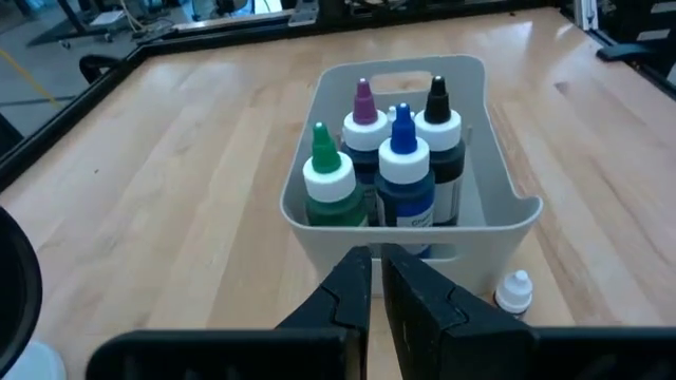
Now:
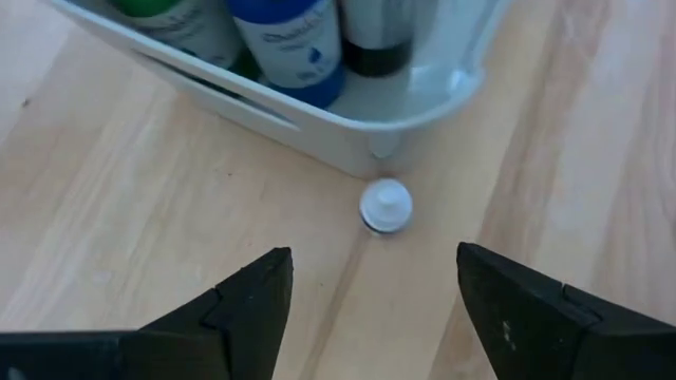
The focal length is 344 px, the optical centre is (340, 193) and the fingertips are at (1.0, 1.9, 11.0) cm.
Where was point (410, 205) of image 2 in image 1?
[530, 283]
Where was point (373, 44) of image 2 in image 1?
[446, 218]
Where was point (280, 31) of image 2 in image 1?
[420, 217]
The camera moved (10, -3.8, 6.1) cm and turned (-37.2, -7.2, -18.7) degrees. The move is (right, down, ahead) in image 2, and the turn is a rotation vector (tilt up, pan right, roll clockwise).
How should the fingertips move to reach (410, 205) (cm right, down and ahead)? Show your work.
In image 1: (530, 283)
Lens distortion: small
Corrected for the turn = (530, 283) rotated by (37.2, 7.2, 18.7) degrees = (584, 123)
Parallax in x = 584 - 410 = 174 px
Pixels from centre = 584 - 340 = 244 px
Depth = (focal length * move right - pixels from centre * move ahead) / parallax = (344 * 10 - 244 * 6.1) / 174 = (3440 - 1488.4) / 174 = 1951.6 / 174 = 11.2 cm
Right of the camera = (x - centre x) * depth / focal length = (410 - 340) * 11.2 / 344 = 2.3 cm
Down from the camera = (y - centre y) * depth / focal length = (205 - 193) * 11.2 / 344 = 0.4 cm
From the fingertips = (right, down, depth) - fingertips = (2.3, 0.4, 11.2) - (1.0, 1.9, 11.0) = (1.3, -1.5, 0.2) cm
Is that point where the fingertips would close? maybe
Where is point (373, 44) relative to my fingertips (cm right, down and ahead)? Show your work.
In image 1: (446, 218)
Lens distortion: small
Corrected for the turn = (446, 218) rotated by (37.2, 7.2, 18.7) degrees = (542, 22)
Parallax in x = 542 - 373 = 169 px
Pixels from centre = 542 - 340 = 202 px
Depth = (focal length * move right - pixels from centre * move ahead) / parallax = (344 * 10 - 202 * 6.1) / 169 = (3440 - 1232.2) / 169 = 2207.8 / 169 = 13.1 cm
Right of the camera = (x - centre x) * depth / focal length = (373 - 340) * 13.1 / 344 = 1.3 cm
Down from the camera = (y - centre y) * depth / focal length = (44 - 193) * 13.1 / 344 = -5.7 cm
From the fingertips = (right, down, depth) - fingertips = (1.3, -5.7, 13.1) - (1.0, 1.9, 11.0) = (0.3, -7.6, 2.1) cm
Is that point where the fingertips would close? no
